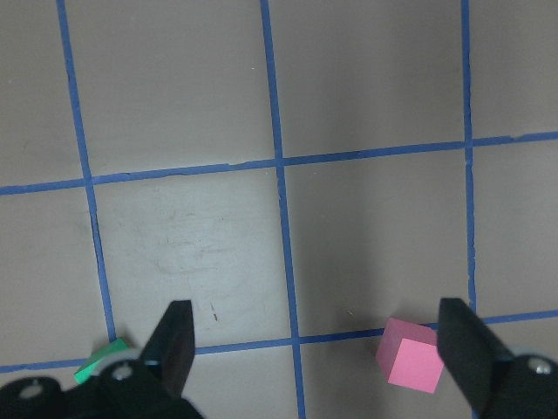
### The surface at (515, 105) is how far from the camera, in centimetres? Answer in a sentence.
The camera sees the surface at (515, 105) at a depth of 50.5 cm.

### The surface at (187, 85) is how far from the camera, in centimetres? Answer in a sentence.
The camera sees the surface at (187, 85) at a depth of 48.8 cm.

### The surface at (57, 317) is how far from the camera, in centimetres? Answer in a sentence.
The camera sees the surface at (57, 317) at a depth of 52.6 cm.

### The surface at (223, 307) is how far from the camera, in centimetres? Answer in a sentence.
The camera sees the surface at (223, 307) at a depth of 53.2 cm.

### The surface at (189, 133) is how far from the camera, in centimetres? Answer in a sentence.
The camera sees the surface at (189, 133) at a depth of 49.7 cm.

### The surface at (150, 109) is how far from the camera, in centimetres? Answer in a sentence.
The camera sees the surface at (150, 109) at a depth of 49.1 cm.

